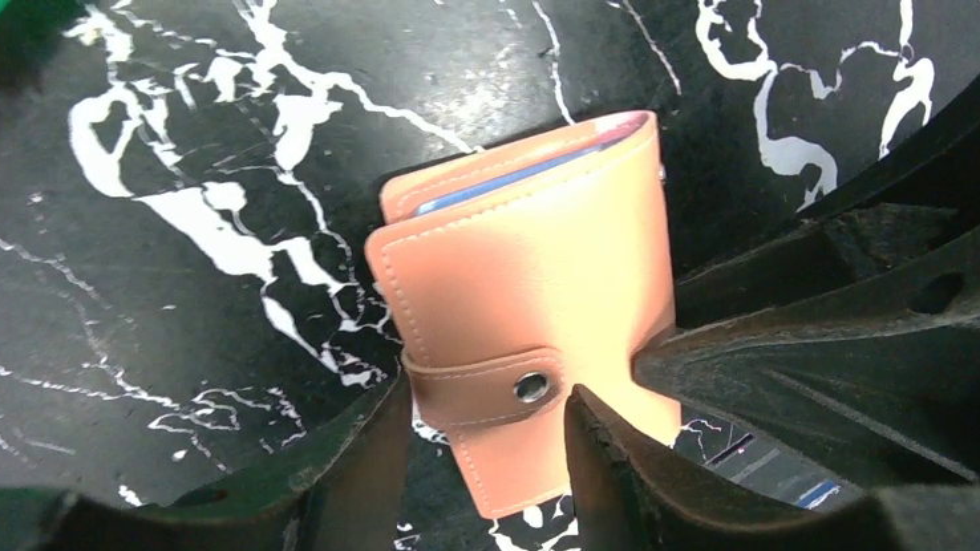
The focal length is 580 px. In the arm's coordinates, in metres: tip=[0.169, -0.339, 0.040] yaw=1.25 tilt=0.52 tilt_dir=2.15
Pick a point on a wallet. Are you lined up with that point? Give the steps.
Wallet: at (521, 258)
Spot straight below the gripper: (483, 392)
Error right in the image ≈ 0.010 m
Error up in the image ≈ 0.035 m
Image right, in the arm's axes = (cos(yaw), sin(yaw)) = (cos(1.25), sin(1.25)) = (0.315, 0.949)
Image up, in the arm's axes = (-sin(yaw), cos(yaw)) = (-0.949, 0.315)
Move = error right · image right + error up · image up = 0.010 · (0.315, 0.949) + 0.035 · (-0.949, 0.315) = (-0.030, 0.021) m
New position = tip + move = (0.169, -0.339) + (-0.030, 0.021) = (0.139, -0.318) m
Length of the move = √((-0.030)² + 0.021²) = 0.037 m
Lined up (within 0.02 m)? 0.037 ≥ 0.02, so no
